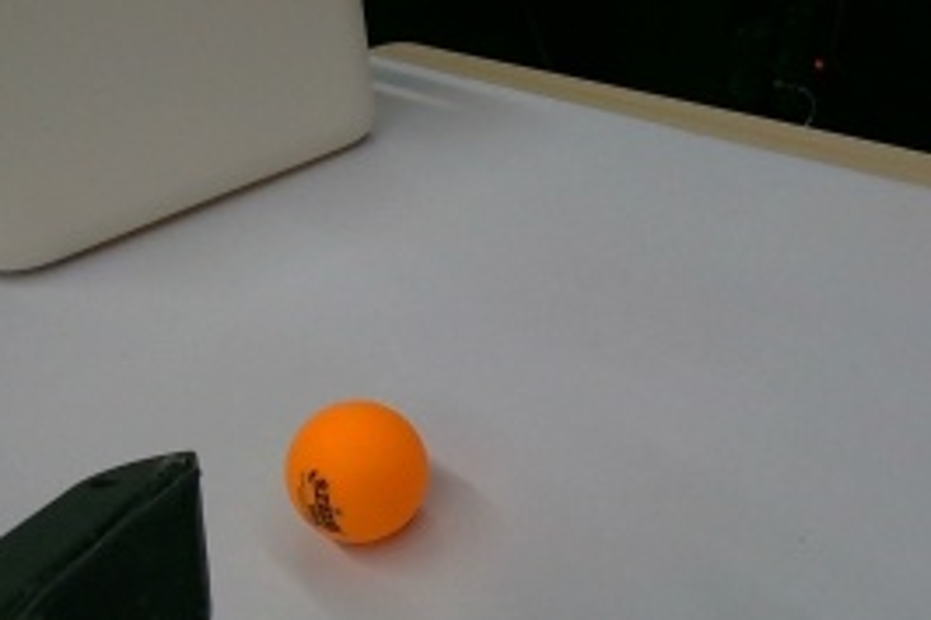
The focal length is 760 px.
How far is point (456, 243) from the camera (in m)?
0.36
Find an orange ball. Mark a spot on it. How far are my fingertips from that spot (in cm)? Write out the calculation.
Where the fingertips would meet: at (559, 464), depth ≈ 11.2 cm
Orange ball: at (358, 457), depth ≈ 20.2 cm
Ahead = object depth - fingertip depth = 20.2 - 11.2 = 9.0 cm
Right of the fingertips ≈ -4.6 cm
Down from the fingertips ≈ 0.3 cm
Straight-line distance = √(ahead² + right² + down²) = √(9.0² + (-4.6)² + 0.3²) = 10.1 cm
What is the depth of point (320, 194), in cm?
41.7
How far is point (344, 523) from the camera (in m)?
0.20
